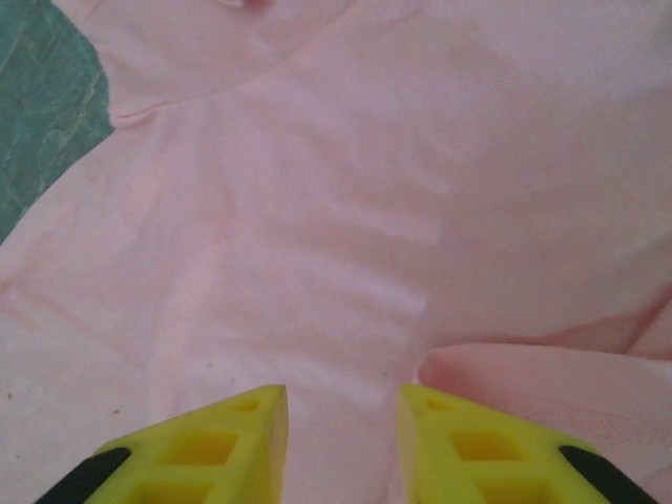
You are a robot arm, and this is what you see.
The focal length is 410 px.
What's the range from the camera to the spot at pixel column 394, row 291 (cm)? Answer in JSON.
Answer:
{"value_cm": 15}
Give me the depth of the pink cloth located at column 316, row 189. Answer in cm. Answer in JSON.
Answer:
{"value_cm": 16}
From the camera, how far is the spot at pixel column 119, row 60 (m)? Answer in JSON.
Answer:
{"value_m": 0.20}
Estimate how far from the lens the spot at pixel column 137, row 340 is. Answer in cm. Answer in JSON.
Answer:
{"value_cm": 21}
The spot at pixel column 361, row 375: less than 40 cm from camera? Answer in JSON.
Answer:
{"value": true}
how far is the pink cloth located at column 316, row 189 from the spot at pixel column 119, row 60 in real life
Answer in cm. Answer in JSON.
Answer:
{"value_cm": 13}
